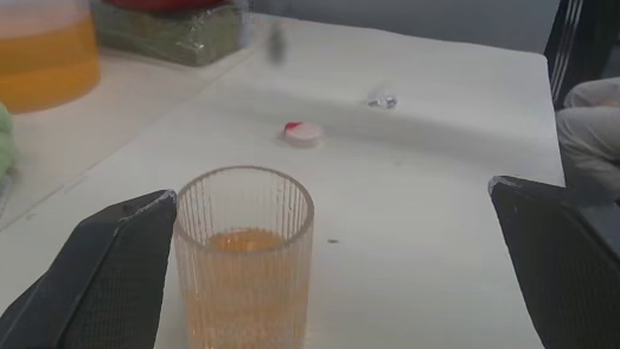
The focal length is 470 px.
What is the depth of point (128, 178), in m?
0.400
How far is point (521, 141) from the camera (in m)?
0.465
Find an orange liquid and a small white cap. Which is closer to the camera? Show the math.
Orange liquid: at (248, 317), depth ≈ 22.5 cm
Small white cap: at (300, 133), depth ≈ 44.9 cm
Comparison: 22.5 < 44.9
Closer to the camera: orange liquid
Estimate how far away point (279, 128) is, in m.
0.474
